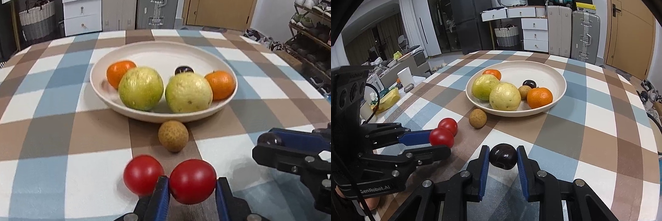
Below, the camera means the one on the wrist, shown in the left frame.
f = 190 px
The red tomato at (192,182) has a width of 0.03 metres.
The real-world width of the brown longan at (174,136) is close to 0.03 metres.
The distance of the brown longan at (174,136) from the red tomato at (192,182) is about 0.07 metres.
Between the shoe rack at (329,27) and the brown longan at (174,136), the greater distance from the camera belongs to the shoe rack.
